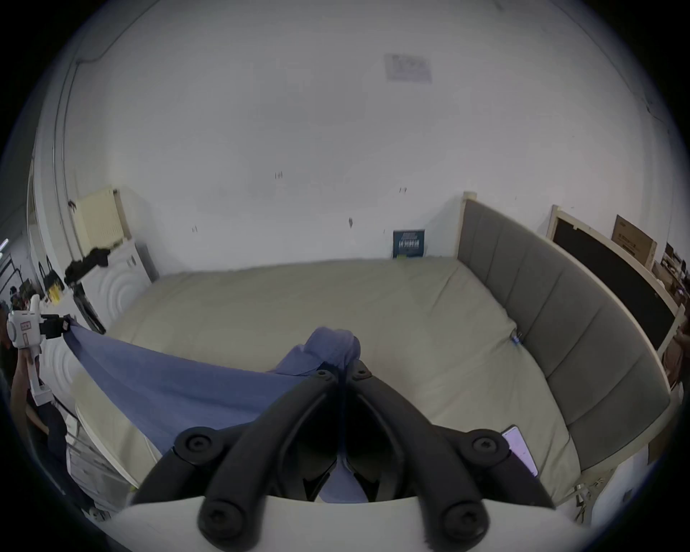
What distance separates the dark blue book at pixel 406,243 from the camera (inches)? 42.5
